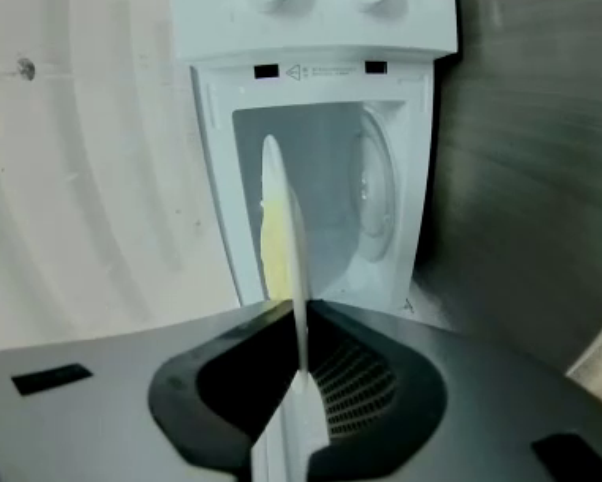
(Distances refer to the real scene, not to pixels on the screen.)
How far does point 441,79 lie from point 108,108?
4.785 meters

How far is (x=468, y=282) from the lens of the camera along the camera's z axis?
0.803 ft

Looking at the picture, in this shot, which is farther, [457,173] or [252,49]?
[457,173]

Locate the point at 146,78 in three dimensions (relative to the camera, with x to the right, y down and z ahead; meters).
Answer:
(-3.298, -3.191, 3.699)

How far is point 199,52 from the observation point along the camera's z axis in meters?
0.143

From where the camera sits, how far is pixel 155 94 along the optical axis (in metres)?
4.095

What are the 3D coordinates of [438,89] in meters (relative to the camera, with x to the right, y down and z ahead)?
(0.166, -0.173, 0.220)

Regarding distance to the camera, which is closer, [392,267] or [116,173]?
[392,267]

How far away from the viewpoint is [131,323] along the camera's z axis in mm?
3712

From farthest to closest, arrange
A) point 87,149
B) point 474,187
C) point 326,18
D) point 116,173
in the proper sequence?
1. point 116,173
2. point 87,149
3. point 474,187
4. point 326,18

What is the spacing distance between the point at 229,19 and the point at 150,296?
206.65 inches

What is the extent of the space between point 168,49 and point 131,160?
122.83 inches

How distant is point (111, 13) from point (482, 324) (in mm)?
5624

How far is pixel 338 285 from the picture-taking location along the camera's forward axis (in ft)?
1.374

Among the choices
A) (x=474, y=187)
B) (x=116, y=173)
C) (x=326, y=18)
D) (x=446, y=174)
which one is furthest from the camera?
(x=116, y=173)

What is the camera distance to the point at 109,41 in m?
2.511

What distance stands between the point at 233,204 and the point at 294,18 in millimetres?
187

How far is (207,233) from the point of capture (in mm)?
6085

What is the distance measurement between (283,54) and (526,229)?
254 millimetres

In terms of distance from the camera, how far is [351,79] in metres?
0.190

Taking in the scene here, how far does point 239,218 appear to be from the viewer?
0.260 meters

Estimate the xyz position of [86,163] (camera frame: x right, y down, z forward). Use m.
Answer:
(-3.202, -0.965, 2.723)

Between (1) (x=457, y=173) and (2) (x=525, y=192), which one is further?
(1) (x=457, y=173)
